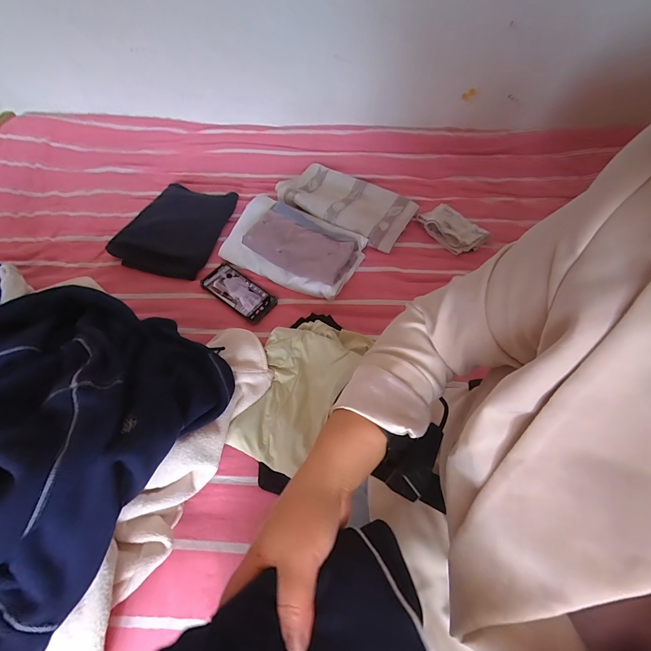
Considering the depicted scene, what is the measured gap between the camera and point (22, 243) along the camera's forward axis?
0.818 meters

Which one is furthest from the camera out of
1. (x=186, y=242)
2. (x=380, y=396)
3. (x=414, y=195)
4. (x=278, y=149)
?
(x=278, y=149)

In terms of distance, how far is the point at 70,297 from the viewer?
22.23 inches

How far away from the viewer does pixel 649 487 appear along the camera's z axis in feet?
0.486

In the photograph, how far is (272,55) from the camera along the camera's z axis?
0.926m

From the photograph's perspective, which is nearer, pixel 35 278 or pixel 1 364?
pixel 1 364

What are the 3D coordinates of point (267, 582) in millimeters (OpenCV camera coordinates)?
(-39, 170, 216)

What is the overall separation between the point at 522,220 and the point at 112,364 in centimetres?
91.5

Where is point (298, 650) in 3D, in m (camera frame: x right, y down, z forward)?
(-0.016, 0.200, 0.200)

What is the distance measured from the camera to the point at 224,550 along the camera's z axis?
469mm

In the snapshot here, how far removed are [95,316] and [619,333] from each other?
624 mm

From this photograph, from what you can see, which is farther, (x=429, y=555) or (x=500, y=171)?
(x=500, y=171)

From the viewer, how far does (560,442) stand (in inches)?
7.08

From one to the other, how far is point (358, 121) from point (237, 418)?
3.599 feet

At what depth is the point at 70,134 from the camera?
1057 mm

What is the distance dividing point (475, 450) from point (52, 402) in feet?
1.415

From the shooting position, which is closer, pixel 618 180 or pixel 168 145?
pixel 618 180

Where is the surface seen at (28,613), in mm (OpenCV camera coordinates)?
(-294, 284, 323)

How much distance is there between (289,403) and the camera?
53.3cm

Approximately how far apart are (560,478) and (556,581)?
6.2 centimetres

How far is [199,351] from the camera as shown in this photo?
516 millimetres

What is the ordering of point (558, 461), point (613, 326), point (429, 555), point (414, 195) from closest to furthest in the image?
point (613, 326)
point (558, 461)
point (429, 555)
point (414, 195)

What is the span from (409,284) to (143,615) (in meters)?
0.703
